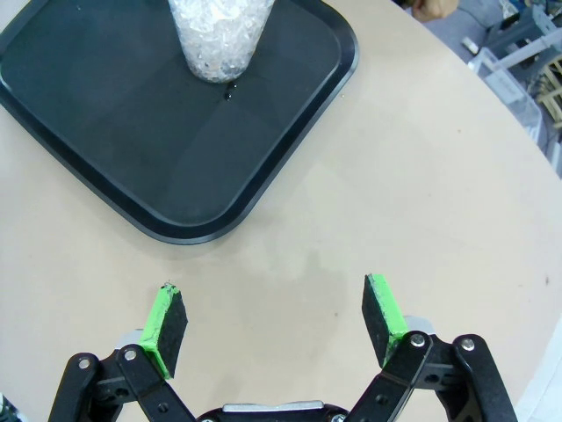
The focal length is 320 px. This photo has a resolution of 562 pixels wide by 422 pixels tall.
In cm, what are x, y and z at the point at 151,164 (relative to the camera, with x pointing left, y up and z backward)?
(10.4, 4.1, -23.2)

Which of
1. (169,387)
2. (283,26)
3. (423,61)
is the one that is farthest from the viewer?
(423,61)

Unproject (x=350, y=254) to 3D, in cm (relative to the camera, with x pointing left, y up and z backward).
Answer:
(-5.5, -3.1, -25.9)

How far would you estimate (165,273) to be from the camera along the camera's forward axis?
230 mm

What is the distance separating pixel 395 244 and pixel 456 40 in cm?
196.0

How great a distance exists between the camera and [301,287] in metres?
0.248

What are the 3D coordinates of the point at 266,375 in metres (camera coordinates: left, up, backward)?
(0.015, -0.126, -0.232)

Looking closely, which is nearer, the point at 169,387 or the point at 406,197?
the point at 169,387

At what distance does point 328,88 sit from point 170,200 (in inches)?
6.48

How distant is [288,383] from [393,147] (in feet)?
0.744

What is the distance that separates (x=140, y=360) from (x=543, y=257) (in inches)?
17.28

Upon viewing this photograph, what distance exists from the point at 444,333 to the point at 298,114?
0.246m

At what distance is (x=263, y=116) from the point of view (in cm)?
25.3

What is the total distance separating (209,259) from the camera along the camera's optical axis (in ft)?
0.781

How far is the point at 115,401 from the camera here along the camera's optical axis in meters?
0.081

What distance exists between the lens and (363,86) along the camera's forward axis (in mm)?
282

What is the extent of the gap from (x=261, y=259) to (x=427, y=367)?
17.4cm

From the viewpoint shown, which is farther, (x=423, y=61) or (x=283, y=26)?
(x=423, y=61)

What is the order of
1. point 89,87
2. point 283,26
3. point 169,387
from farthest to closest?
1. point 283,26
2. point 89,87
3. point 169,387

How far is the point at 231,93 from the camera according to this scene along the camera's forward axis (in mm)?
249

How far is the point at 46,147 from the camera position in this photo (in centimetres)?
20.9

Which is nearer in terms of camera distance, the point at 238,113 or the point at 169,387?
the point at 169,387

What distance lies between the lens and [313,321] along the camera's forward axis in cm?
24.6
